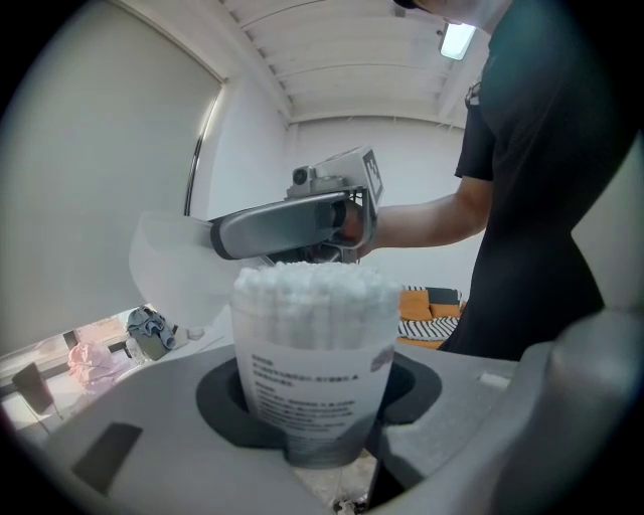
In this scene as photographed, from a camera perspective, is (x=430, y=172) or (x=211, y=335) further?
(x=430, y=172)

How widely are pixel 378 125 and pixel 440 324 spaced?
2429mm

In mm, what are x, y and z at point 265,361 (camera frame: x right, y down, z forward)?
(-21, 39, 49)

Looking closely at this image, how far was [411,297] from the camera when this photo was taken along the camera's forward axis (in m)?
1.437

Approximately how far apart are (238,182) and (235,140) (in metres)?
0.383

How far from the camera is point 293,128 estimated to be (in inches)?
67.90

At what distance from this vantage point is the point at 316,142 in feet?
5.622

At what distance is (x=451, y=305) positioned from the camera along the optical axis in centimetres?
134.2

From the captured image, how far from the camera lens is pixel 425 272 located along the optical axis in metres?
1.546

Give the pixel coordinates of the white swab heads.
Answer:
(317, 287)

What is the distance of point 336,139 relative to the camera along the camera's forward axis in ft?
5.458

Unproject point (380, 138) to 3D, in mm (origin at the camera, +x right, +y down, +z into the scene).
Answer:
(749, -1514, 1552)

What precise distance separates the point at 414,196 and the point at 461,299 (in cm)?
132.2

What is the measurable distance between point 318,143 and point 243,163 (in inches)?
43.05

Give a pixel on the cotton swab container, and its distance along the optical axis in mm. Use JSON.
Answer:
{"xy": [314, 353], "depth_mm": 46}

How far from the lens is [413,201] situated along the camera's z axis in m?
1.556

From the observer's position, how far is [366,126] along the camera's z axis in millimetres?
1569

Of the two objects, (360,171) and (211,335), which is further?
(211,335)

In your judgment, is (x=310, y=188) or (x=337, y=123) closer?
(x=310, y=188)

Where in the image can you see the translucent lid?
(172, 267)
